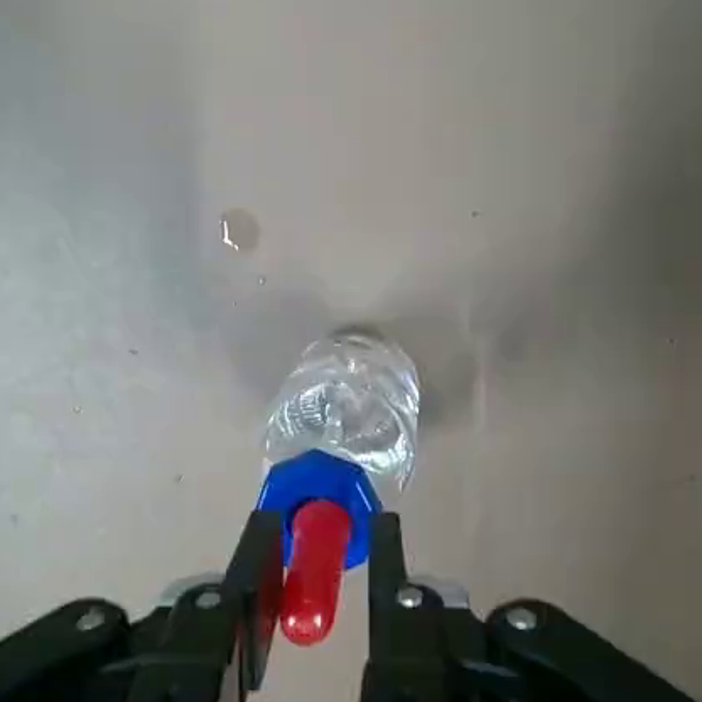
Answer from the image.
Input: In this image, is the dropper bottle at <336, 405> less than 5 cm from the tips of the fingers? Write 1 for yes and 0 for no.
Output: 0
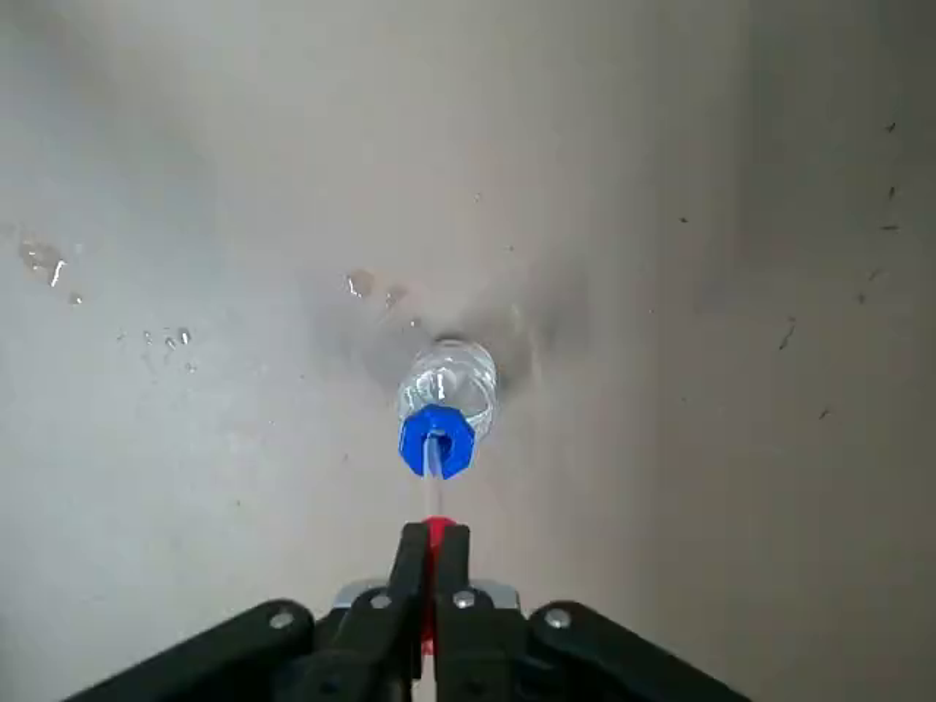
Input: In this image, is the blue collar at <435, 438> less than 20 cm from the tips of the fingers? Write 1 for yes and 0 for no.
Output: 1
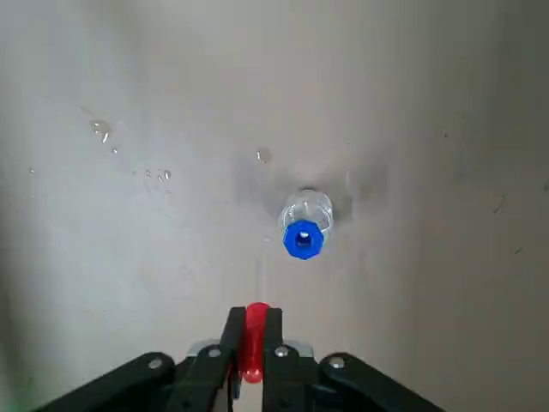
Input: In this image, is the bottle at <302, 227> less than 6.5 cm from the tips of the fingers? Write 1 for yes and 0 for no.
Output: 0
